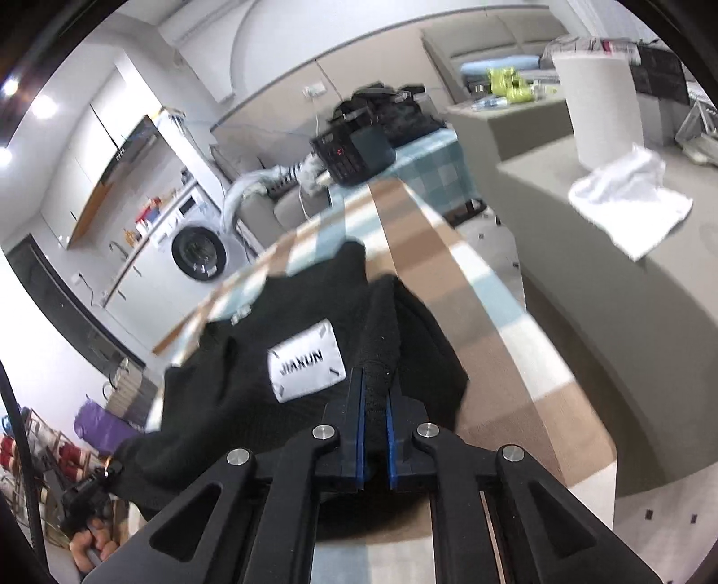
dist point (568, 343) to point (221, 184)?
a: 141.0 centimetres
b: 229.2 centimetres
b

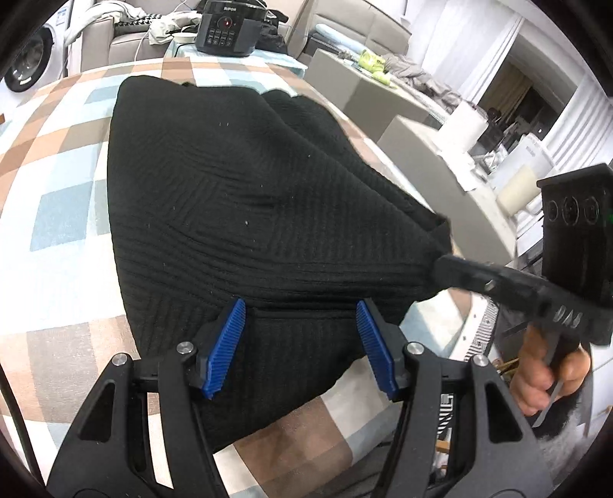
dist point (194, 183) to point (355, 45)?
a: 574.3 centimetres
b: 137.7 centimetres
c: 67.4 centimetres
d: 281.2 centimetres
d

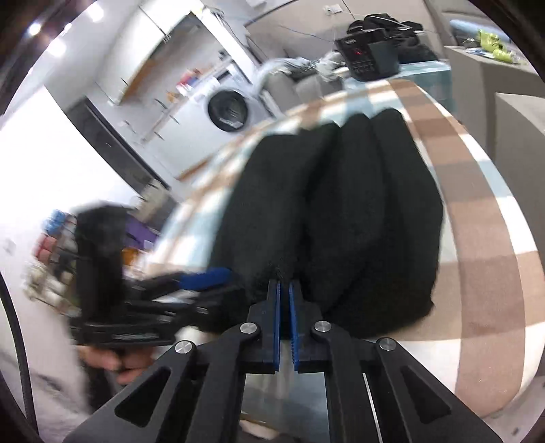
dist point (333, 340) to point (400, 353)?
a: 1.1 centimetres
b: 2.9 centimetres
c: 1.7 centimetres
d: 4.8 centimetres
b

